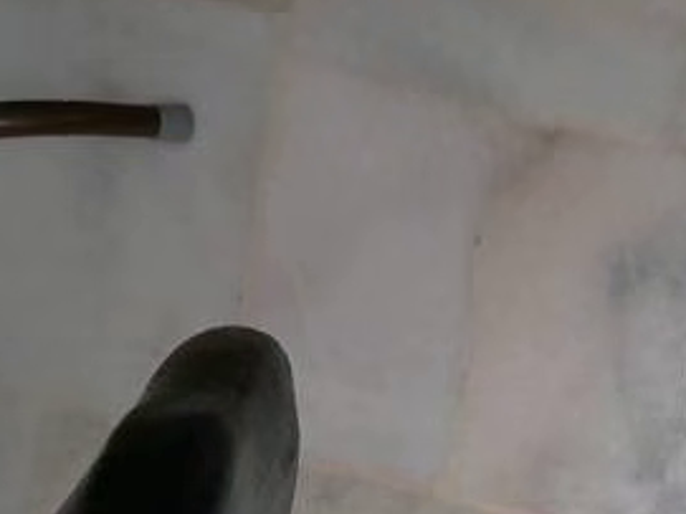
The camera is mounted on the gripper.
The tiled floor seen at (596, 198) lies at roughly 66.1 centimetres from the camera.
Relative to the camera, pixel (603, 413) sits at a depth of 64.2 centimetres.
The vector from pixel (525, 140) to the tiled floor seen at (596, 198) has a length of 6.0 centimetres.
